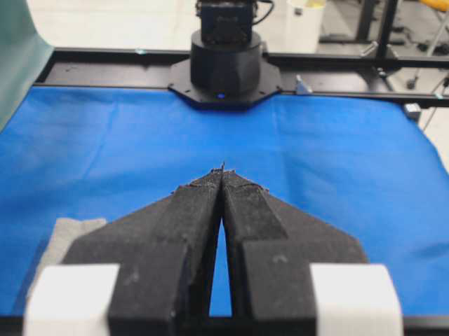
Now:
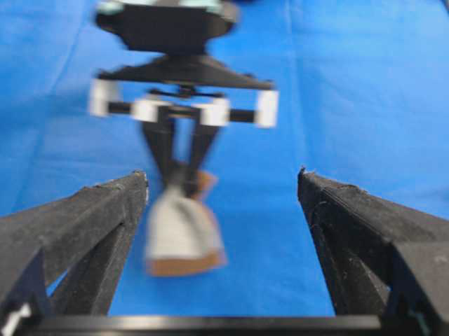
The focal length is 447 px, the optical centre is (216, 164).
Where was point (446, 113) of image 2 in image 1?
[408, 192]
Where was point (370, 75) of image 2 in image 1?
[343, 164]
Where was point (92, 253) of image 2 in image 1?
on the gripper
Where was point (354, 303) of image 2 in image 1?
on the gripper
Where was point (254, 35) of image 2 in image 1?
[247, 135]
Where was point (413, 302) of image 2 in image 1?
on the gripper
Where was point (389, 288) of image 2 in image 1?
on the gripper
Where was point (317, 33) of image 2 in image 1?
[299, 133]
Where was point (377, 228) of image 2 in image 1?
on the gripper
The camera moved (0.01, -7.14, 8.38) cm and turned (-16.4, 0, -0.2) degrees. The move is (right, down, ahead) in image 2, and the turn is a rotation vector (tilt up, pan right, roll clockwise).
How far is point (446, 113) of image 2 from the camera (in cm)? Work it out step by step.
Same point in image 1: (408, 192)
Lens distortion: small
With the camera's turn undone = (408, 192) rotated by (16.4, 0, 0.2) degrees = (413, 63)
Parallax in y = 63 − 113 = -50 px
Pixels from centre = 63 − 164 = -101 px
Depth = (focal length × move down − pixels from centre × move ahead) / parallax = (447 × (-7.14) − (-101) × 8.38) / (-50) = (-3191.58 − (-846.38)) / (-50) = -2345.2 / (-50) = 46.9 cm
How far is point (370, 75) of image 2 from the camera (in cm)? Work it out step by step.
Same point in image 1: (343, 164)
Lens distortion: small
With the camera's turn undone = (343, 164) rotated by (16.4, 0, 0.2) degrees = (349, 33)
Parallax in y = 33 − 75 = -42 px
Pixels from centre = 33 − 164 = -131 px
Depth = (focal length × move down − pixels from centre × move ahead) / parallax = (447 × (-7.14) − (-131) × 8.38) / (-42) = (-3191.58 − (-1097.78)) / (-42) = -2093.8 / (-42) = 49.9 cm
